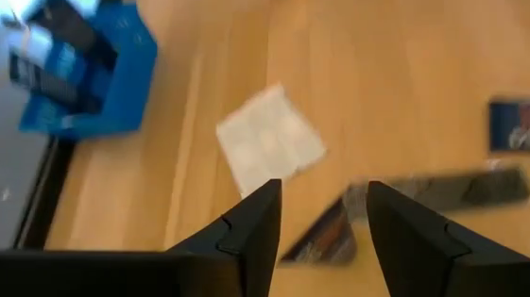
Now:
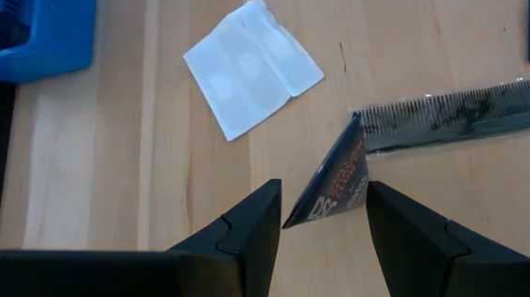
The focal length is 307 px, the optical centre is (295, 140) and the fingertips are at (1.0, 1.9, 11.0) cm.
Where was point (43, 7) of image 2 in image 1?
[117, 86]
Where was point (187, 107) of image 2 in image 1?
[214, 169]
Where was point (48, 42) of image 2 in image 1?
[114, 112]
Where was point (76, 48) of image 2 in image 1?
[130, 115]
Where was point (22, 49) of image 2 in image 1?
[95, 117]
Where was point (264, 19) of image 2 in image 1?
[283, 104]
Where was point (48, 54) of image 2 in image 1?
[112, 120]
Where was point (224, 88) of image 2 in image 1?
[245, 156]
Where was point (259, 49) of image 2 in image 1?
[276, 128]
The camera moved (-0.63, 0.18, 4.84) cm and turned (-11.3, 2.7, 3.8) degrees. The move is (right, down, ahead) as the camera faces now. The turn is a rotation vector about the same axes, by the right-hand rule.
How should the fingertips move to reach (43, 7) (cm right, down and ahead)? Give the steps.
Same point in image 1: (117, 86)
Lens distortion: small
Without the rotation = (117, 86) rotated by (11.3, -2.7, -3.8) degrees = (81, 32)
Shift in x = 81 - 43 = 38 px
Pixels from centre = 81 - 295 = -214 px
Depth = (focal length * move right - pixels from centre * move ahead) / shift = (307 * (-0.63) - (-214) * 4.84) / 38 = (-193.41 - (-1035.76)) / 38 = 842.35 / 38 = 22.2 cm
Right of the camera ≈ -18.5 cm
Down from the camera ≈ -9.8 cm
Offset = (right, down, depth) - fingertips = (-18.5, -9.8, 22.2) - (1.0, 1.9, 11.0) = (-19.5, -11.7, 11.2) cm
Between the fingers? no
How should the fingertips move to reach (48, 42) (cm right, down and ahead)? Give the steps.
Same point in image 1: (114, 112)
Lens distortion: small
Without the rotation = (114, 112) rotated by (11.3, -2.7, -3.8) degrees = (83, 61)
Shift in x = 83 - 48 = 35 px
Pixels from centre = 83 - 295 = -212 px
Depth = (focal length * move right - pixels from centre * move ahead) / shift = (307 * (-0.63) - (-212) * 4.84) / 35 = (-193.41 - (-1026.08)) / 35 = 832.67 / 35 = 23.8 cm
Right of the camera ≈ -19.4 cm
Down from the camera ≈ -7.7 cm
Offset = (right, down, depth) - fingertips = (-19.4, -7.7, 23.8) - (1.0, 1.9, 11.0) = (-20.4, -9.6, 12.8) cm
Between the fingers? no
